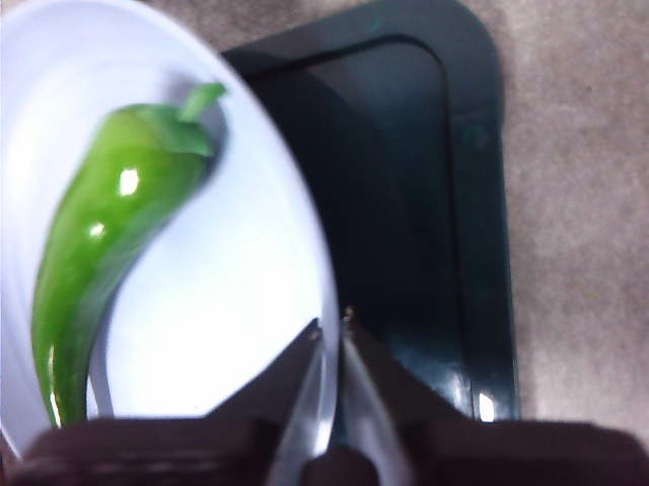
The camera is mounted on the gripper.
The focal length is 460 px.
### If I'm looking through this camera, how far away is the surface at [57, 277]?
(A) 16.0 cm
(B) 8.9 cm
A

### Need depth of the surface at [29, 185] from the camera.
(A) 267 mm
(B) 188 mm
B

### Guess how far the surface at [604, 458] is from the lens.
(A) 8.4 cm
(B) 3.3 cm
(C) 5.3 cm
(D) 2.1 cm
C

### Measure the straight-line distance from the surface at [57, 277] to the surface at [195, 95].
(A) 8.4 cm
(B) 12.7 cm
A

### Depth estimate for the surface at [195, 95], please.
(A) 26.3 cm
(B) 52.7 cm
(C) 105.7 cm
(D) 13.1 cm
D

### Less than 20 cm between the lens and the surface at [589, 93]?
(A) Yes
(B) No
A

